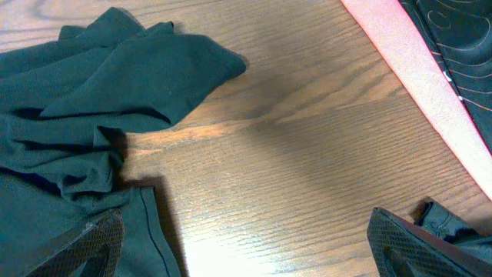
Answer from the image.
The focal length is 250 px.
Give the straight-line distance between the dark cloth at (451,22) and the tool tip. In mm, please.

About 371 mm.

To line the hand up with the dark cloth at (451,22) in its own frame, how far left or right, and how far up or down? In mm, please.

Right 252 mm, up 73 mm.

